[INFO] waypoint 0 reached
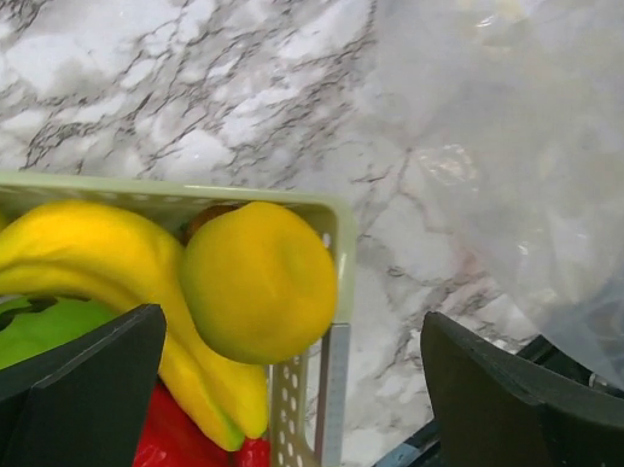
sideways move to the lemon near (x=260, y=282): Left by 1.3 centimeters.
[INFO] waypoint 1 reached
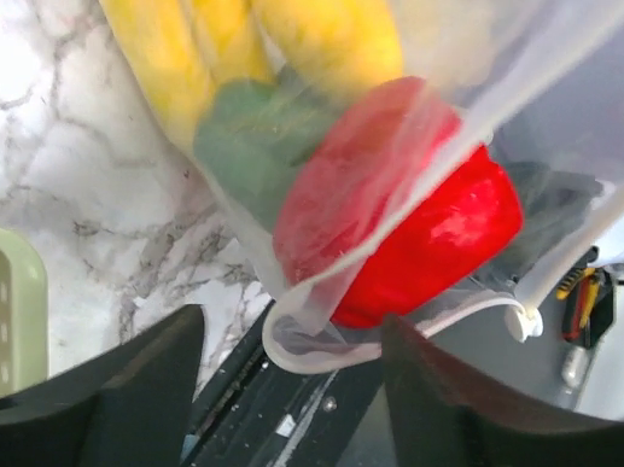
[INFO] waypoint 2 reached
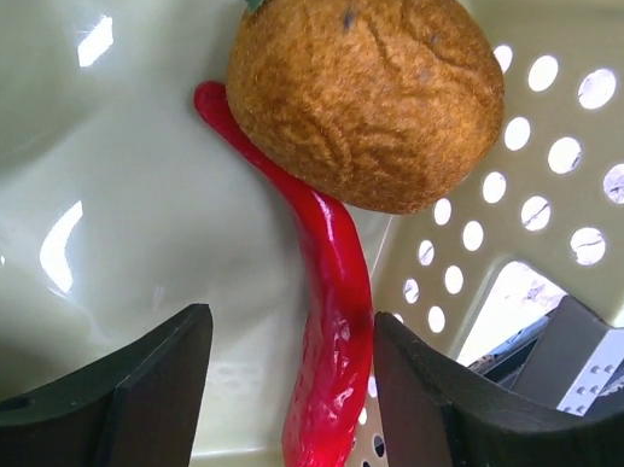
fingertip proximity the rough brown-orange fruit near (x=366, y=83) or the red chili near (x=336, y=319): The red chili.
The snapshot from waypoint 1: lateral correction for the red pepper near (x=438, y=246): Right.
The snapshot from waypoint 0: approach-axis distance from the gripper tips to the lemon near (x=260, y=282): 3.3 centimeters.
